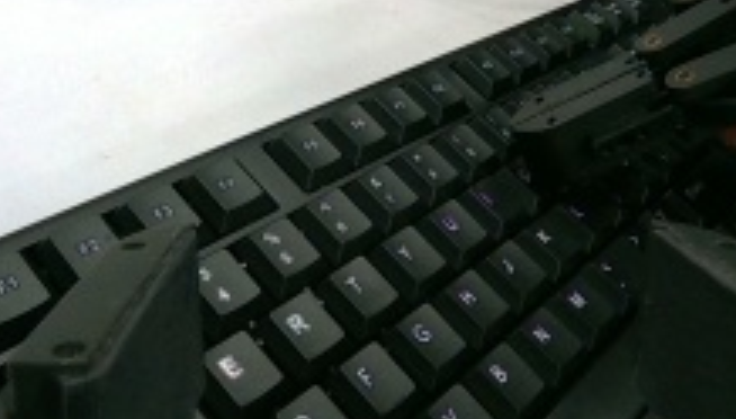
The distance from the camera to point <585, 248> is 21.3 centimeters.
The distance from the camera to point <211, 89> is 23.6 centimeters.
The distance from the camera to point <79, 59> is 22.5 centimeters.
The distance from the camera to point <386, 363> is 16.4 centimeters.
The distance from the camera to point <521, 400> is 17.0 centimeters.
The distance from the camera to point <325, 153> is 19.8 centimeters.
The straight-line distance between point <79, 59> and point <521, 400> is 16.4 centimeters.
